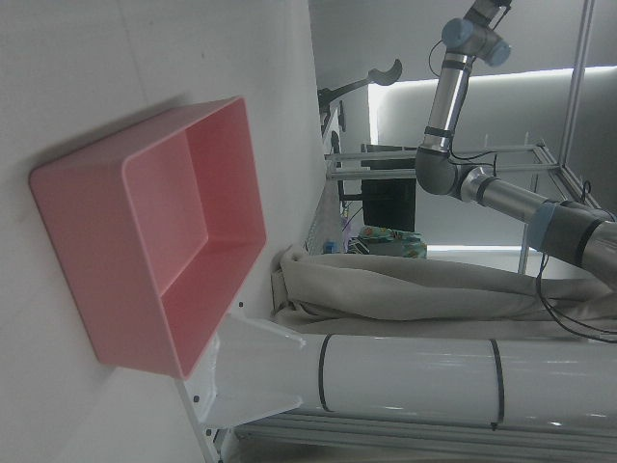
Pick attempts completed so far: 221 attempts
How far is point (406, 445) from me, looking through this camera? It's roughly 79.6 cm from the lens.
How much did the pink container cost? Can't tell from the photo.
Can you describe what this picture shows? A sideways view shows an empty pink rectangular container on a white surface, with a jointed robot arm, beige cloth and a metal frame beyond it.
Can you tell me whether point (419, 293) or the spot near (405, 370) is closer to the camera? Should be the spot near (405, 370).
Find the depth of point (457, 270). Around 110.9 cm.
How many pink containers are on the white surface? There is one pink container on the white surface.
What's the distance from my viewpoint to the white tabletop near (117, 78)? The white tabletop near (117, 78) sits about 51.8 cm away.
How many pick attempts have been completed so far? So far, 221 pick attempts have been completed.
